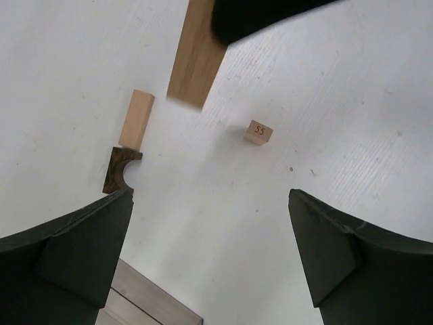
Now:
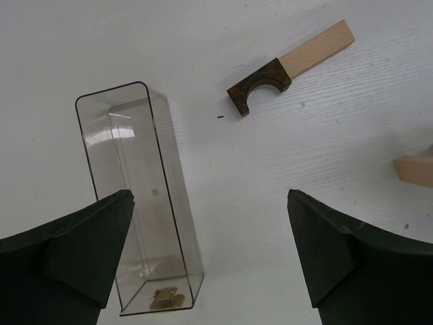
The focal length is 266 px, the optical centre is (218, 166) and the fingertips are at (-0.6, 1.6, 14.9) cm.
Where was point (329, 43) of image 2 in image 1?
[139, 109]
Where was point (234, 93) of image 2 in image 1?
[108, 190]
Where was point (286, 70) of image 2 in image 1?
[128, 145]
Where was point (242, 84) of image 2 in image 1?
[108, 180]
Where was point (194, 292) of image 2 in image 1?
out of view
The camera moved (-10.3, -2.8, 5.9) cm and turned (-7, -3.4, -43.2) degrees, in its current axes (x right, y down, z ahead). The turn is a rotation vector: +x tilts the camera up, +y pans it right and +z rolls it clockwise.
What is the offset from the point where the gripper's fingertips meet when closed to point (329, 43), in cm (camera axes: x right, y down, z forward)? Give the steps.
Same point in image 1: (139, 109)
Lens distortion: small
Without the rotation = (139, 109) rotated by (7, 3.4, 43.2) degrees = (225, 43)
Parallax in x = 225 - 329 = -104 px
Pixels from centre = 225 - 218 = 7 px
Depth = (focal length · move right - pixels from centre · move ahead) / parallax = (266 · (-10.3) - 7 · 5.9) / (-104) = (-2739.8 - 41.3) / (-104) = -2781.1 / (-104) = 26.7 cm
Right of the camera ≈ 11.3 cm
Down from the camera ≈ -12.5 cm
From the fingertips = (right, down, depth) - fingertips = (11.3, -12.5, 26.7) - (-0.6, 1.6, 14.9) = (11.9, -14.1, 11.8) cm
Would closing now pinch that exact spot? no
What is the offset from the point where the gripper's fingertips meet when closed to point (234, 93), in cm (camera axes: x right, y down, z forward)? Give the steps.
Same point in image 1: (108, 190)
Lens distortion: small
Without the rotation = (108, 190) rotated by (7, 3.4, 43.2) degrees = (148, 85)
Parallax in x = 148 - 234 = -86 px
Pixels from centre = 148 - 218 = -70 px
Depth = (focal length · move right - pixels from centre · move ahead) / parallax = (266 · (-10.3) - (-70) · 5.9) / (-86) = (-2739.8 - (-413)) / (-86) = -2326.8 / (-86) = 27.1 cm
Right of the camera = (x - centre x) · depth / focal length = (234 - 218) · 27.1 / 266 = 1.6 cm
Down from the camera = (y - centre y) · depth / focal length = (93 - 166) · 27.1 / 266 = -7.4 cm
From the fingertips = (right, down, depth) - fingertips = (1.6, -7.4, 27.1) - (-0.6, 1.6, 14.9) = (2.2, -9.0, 12.2) cm
Would closing now pinch that exact spot? no
